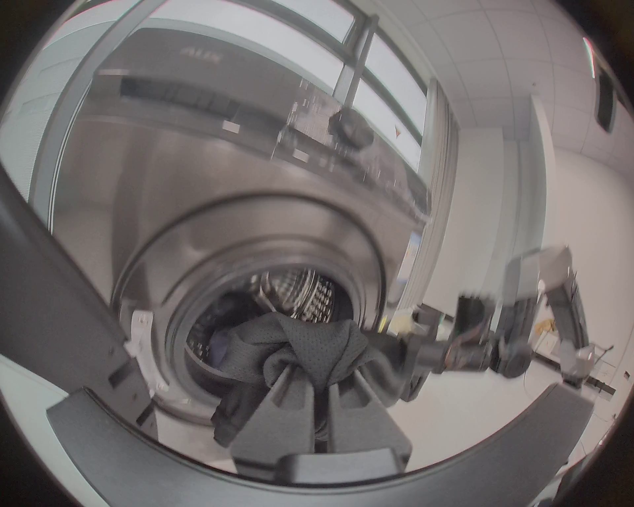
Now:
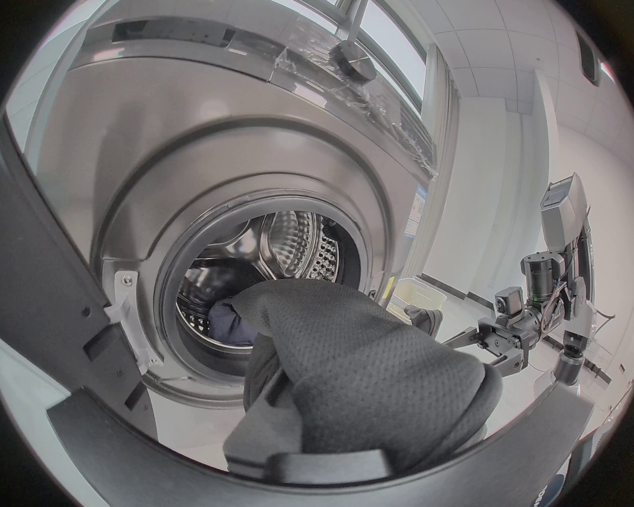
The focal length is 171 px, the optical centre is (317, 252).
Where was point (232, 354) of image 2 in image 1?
[227, 382]
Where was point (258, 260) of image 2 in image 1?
[259, 293]
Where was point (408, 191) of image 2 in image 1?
[401, 240]
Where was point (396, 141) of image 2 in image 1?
[390, 197]
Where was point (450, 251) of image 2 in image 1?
[451, 281]
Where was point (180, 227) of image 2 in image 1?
[192, 282]
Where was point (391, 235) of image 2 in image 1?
[383, 282]
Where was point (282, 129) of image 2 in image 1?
[284, 199]
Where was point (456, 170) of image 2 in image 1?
[457, 201]
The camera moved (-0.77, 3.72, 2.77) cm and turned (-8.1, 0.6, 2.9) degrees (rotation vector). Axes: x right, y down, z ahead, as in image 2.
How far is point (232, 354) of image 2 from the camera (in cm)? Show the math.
In image 1: (227, 382)
Lens distortion: too large to triangulate
Depth by eye ≈ 26.8 cm
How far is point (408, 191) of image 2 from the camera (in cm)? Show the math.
In image 1: (401, 240)
Lens distortion: too large to triangulate
Depth by eye ≈ 28.1 cm
